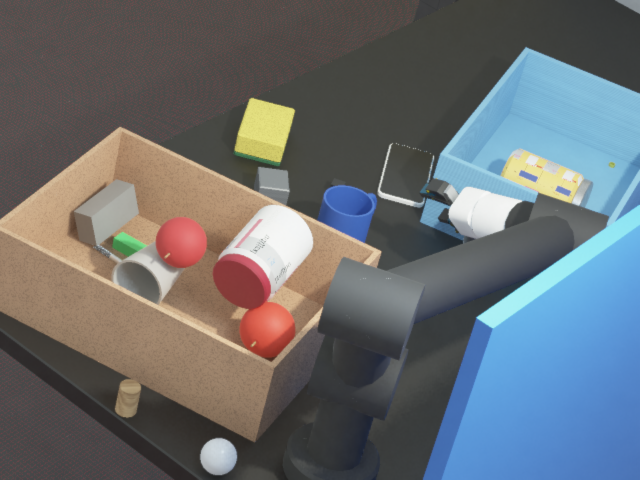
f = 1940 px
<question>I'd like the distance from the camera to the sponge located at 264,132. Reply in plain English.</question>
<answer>The camera is 2.83 metres from the sponge located at 264,132.</answer>
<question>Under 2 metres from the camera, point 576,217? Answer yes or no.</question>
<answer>no</answer>
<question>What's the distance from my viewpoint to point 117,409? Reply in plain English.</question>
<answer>I'd estimate 2.33 metres.</answer>
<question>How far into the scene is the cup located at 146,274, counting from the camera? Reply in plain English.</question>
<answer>Around 2.53 metres.</answer>
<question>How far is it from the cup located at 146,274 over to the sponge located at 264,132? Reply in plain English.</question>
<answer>About 0.38 metres.</answer>
